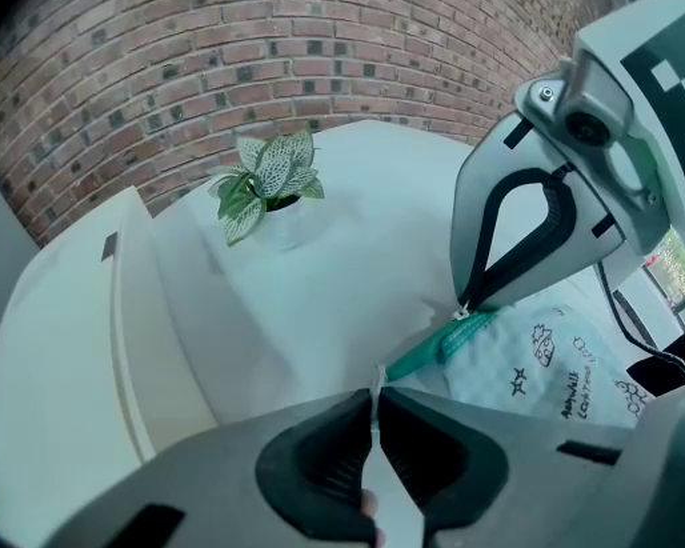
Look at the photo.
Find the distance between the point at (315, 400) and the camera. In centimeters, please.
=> 10.3 cm.
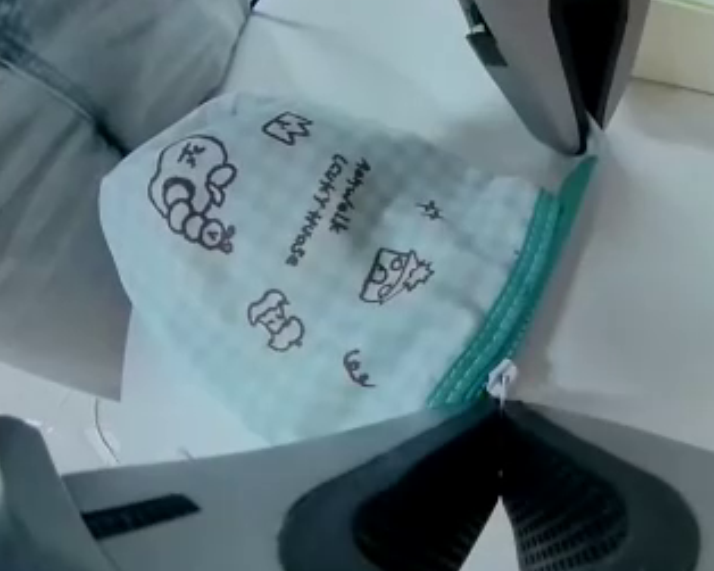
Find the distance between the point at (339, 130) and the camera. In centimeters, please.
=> 13.4 cm.
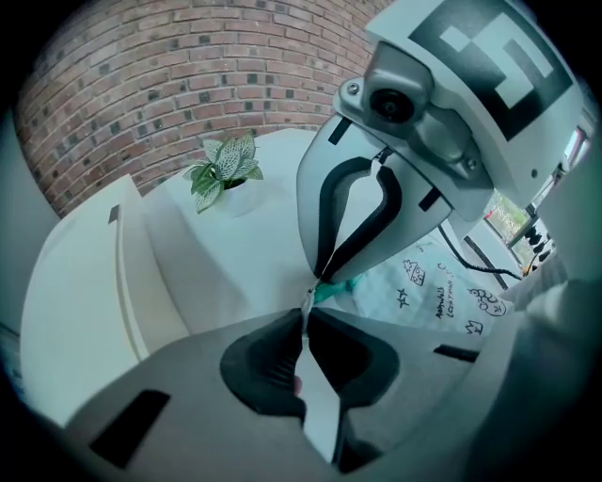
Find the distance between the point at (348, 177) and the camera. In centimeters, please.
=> 9.9 cm.
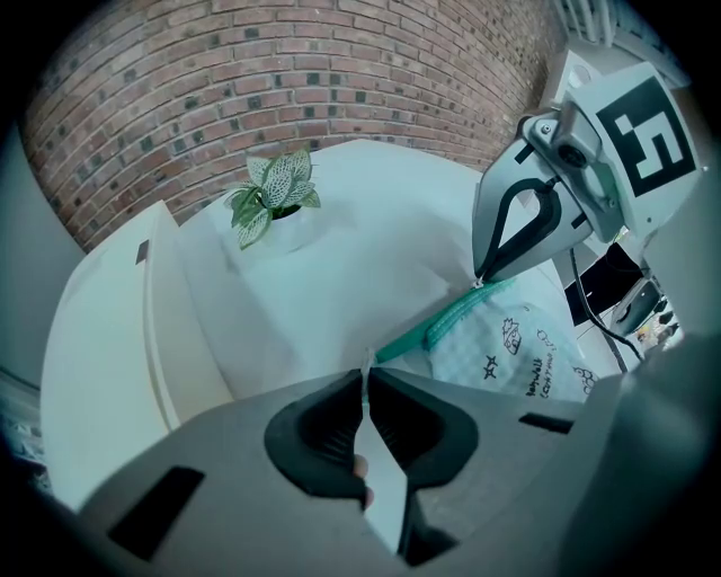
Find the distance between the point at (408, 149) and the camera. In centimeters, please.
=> 50.9 cm.
